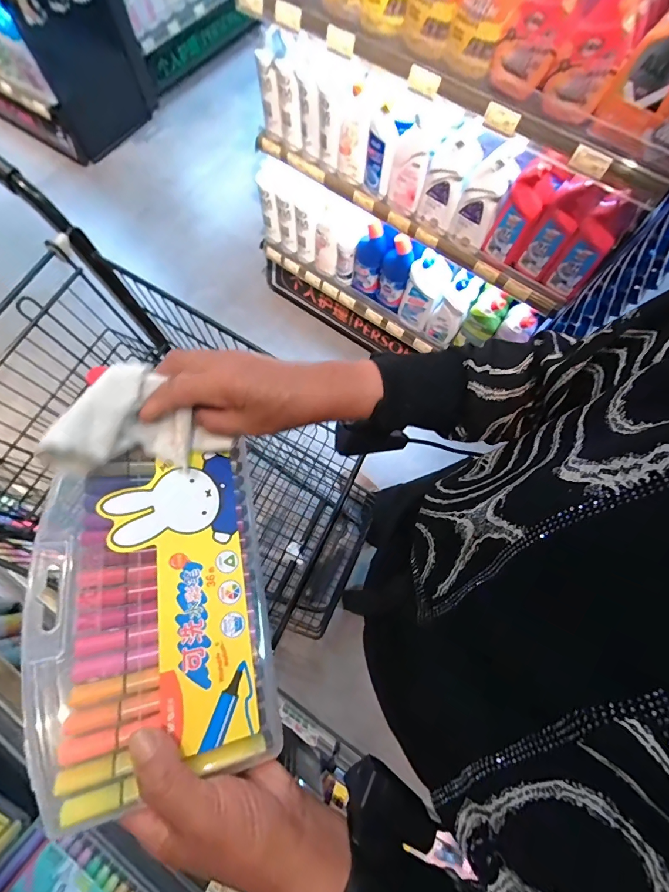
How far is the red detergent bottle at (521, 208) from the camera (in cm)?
88.3
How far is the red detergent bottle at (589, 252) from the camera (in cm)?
86.1
